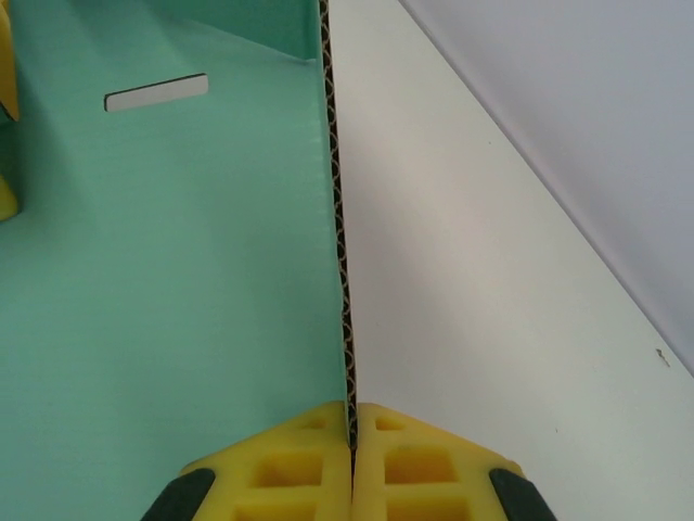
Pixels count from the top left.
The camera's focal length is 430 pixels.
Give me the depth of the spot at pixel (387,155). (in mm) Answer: 364mm
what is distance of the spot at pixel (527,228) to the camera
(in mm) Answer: 404mm
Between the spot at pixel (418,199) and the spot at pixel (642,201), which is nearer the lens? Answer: the spot at pixel (418,199)
